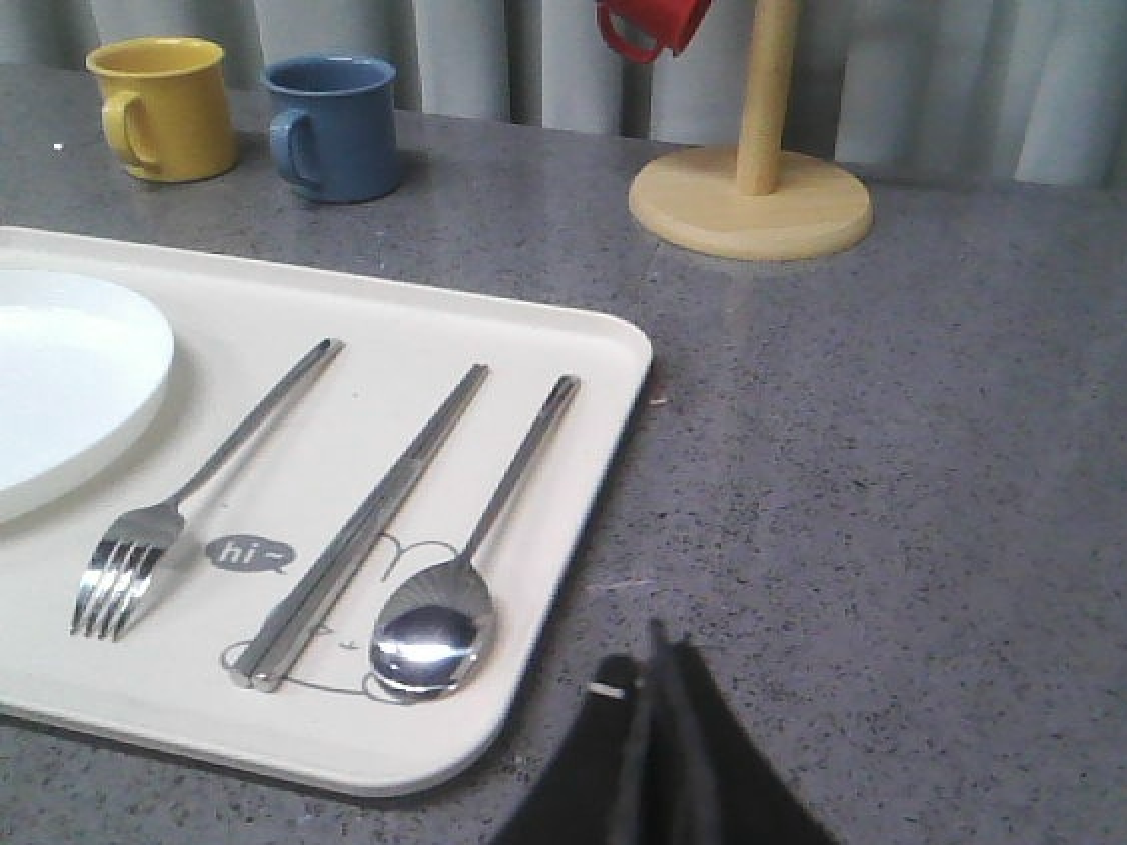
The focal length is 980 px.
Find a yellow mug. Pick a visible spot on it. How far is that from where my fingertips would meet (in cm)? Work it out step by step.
Where the fingertips would meet: pixel (659, 728), depth: about 11.7 cm
Yellow mug: pixel (167, 115), depth: about 57.3 cm
Forward = object depth - fingertip depth = 57.3 - 11.7 = 45.6 cm
Right of the fingertips: about -27.2 cm
Down from the fingertips: about -22.9 cm
Distance = sqrt(forward^2 + right^2 + down^2) = sqrt(45.6^2 + (-27.2)^2 + (-22.9)^2) = 57.8 cm
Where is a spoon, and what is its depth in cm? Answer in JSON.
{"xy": [433, 629], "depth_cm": 31.3}
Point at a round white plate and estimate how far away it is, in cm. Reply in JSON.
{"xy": [87, 345], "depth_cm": 44.3}
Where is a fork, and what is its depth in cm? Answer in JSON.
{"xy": [141, 535], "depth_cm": 33.4}
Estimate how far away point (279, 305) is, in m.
0.484
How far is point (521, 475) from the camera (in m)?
0.390
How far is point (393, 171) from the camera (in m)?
0.600
